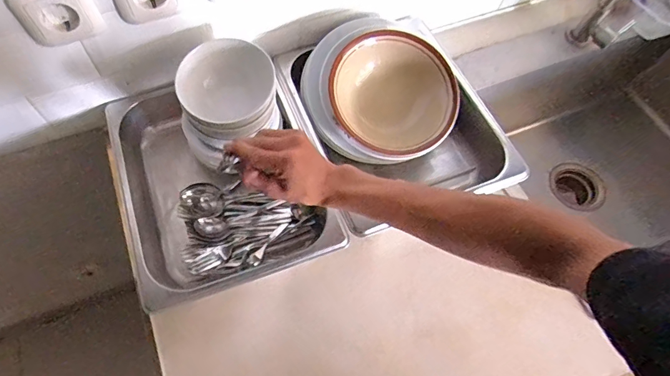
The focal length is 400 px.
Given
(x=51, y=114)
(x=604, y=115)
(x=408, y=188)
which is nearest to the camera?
(x=408, y=188)

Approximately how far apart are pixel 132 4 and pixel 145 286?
0.338 meters

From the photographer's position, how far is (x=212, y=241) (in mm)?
552

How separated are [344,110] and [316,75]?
0.067 metres

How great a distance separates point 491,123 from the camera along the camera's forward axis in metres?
0.625

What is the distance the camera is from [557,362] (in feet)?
1.756

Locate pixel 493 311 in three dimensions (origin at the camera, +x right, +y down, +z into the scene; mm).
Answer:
(203, 161, 562)

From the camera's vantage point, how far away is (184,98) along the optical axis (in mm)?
483

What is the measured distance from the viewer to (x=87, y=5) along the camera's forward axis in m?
0.429

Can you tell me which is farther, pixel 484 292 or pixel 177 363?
pixel 484 292

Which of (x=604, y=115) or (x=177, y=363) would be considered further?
(x=604, y=115)

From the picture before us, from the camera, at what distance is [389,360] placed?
541mm

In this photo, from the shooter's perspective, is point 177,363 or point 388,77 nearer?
point 177,363

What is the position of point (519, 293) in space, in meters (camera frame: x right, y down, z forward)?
(0.232, 0.135, 0.557)

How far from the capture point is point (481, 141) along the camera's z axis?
642mm

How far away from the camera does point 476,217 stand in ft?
1.347

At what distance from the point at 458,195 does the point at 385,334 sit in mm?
234

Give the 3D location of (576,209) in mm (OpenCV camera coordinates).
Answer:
(530, 46, 979)

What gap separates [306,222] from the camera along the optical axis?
58.1 centimetres

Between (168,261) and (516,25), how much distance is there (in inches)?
34.91

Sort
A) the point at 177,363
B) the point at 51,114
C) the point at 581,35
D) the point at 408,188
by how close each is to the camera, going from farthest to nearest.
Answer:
the point at 581,35
the point at 51,114
the point at 177,363
the point at 408,188

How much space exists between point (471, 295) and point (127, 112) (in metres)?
0.552

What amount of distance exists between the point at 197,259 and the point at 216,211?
0.245ft
